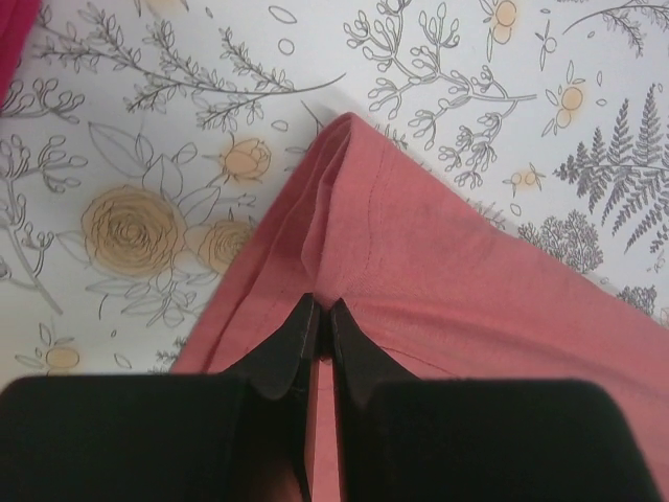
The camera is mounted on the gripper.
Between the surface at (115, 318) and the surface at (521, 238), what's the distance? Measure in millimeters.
207
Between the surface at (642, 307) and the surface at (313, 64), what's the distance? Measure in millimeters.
265
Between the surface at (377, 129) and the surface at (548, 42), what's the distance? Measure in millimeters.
94
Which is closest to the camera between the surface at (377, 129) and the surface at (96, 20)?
surface at (96, 20)
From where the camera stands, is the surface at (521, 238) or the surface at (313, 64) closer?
surface at (313, 64)
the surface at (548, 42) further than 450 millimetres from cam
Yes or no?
no
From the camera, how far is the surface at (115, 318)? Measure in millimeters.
179
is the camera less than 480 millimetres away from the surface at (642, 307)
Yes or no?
yes
